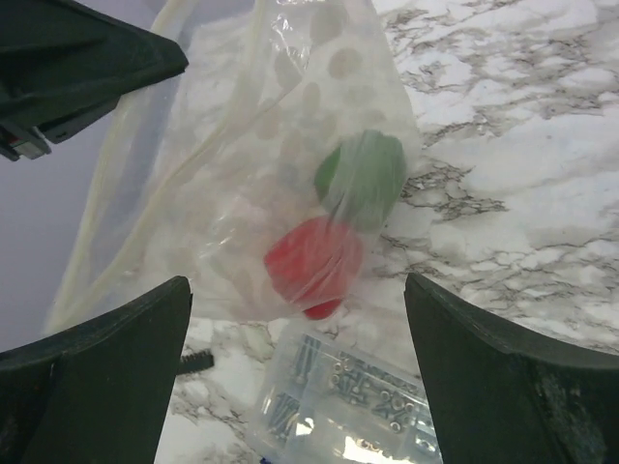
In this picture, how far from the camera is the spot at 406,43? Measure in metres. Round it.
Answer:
I'd say 0.47 metres.
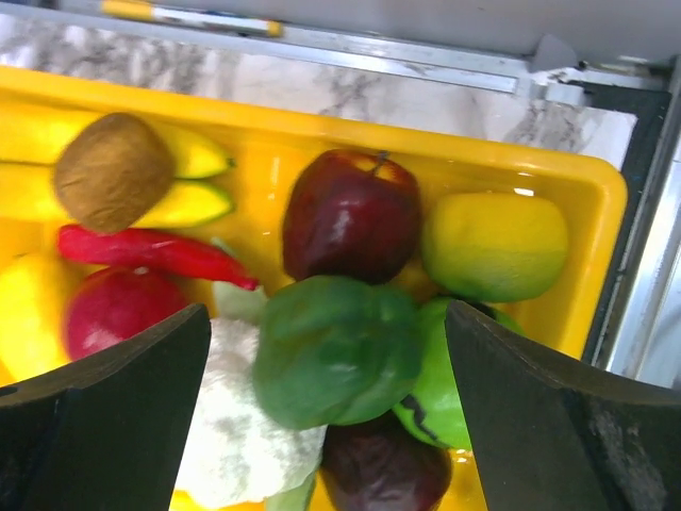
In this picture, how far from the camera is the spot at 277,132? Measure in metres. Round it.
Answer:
I'd say 0.22 metres.
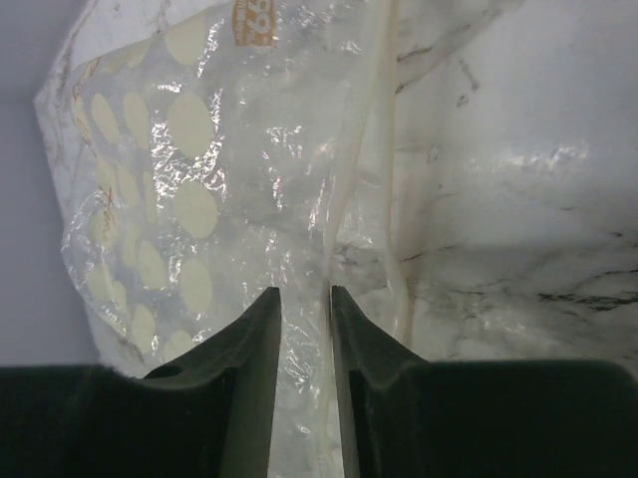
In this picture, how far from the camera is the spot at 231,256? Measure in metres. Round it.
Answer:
I'd say 0.19 metres.
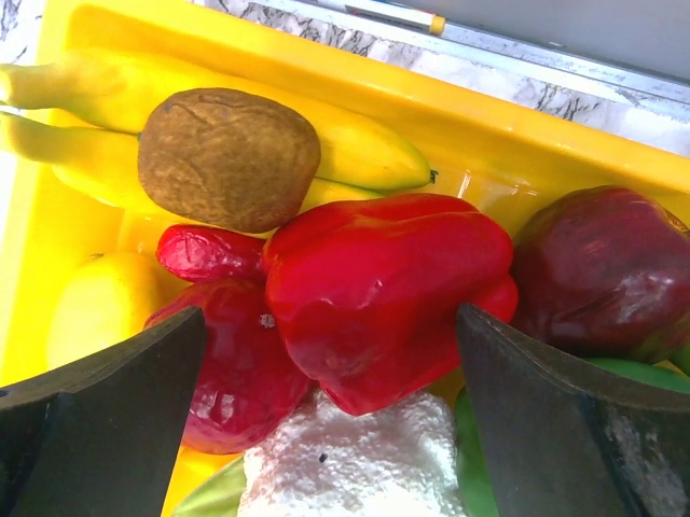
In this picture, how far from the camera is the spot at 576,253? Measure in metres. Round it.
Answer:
I'd say 0.15 metres.
